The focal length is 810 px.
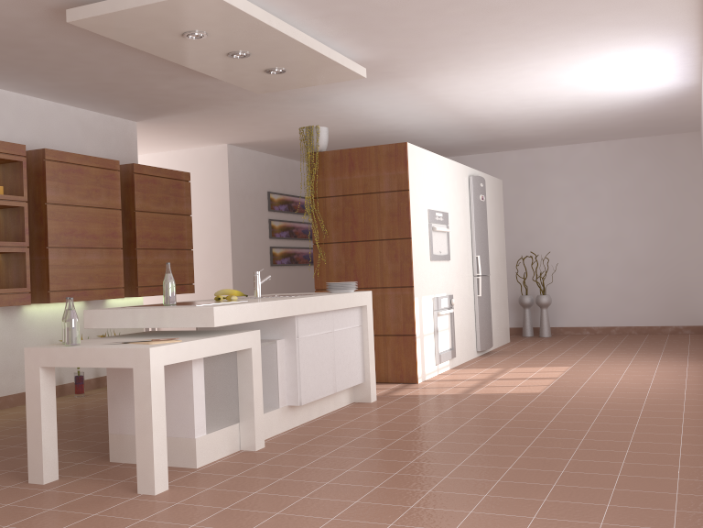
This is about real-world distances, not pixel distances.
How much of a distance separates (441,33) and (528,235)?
6039mm

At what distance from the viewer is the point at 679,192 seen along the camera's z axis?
34.0 feet

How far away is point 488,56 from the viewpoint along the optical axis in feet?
19.9

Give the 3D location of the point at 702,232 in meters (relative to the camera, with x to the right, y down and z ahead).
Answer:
(4.33, -0.39, 10.27)

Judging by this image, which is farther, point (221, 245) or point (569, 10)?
point (221, 245)

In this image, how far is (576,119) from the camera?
8.97 metres

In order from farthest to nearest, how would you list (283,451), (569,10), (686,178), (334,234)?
(686,178) → (334,234) → (569,10) → (283,451)

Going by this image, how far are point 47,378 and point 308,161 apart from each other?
12.1 feet

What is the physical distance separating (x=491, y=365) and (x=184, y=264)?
10.2 feet

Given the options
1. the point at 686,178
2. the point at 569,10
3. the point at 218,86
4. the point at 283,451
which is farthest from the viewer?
the point at 686,178

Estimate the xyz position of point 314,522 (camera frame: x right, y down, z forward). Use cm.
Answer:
(-14, 98, 308)

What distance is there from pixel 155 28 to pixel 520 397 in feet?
11.5

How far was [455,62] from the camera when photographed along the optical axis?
20.4ft

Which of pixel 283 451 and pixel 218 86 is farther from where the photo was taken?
pixel 218 86

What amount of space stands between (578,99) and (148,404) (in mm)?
5736

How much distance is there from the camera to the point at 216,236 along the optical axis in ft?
31.1

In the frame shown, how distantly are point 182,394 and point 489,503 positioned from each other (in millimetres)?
1617

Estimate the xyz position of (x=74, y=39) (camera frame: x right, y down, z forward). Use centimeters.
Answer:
(-177, -143, 509)

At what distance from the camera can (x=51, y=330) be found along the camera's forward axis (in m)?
6.66

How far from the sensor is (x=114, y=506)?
3379 millimetres

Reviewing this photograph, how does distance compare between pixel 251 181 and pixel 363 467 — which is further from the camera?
pixel 251 181

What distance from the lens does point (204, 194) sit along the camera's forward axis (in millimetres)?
9527

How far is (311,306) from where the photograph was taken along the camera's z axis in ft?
16.4
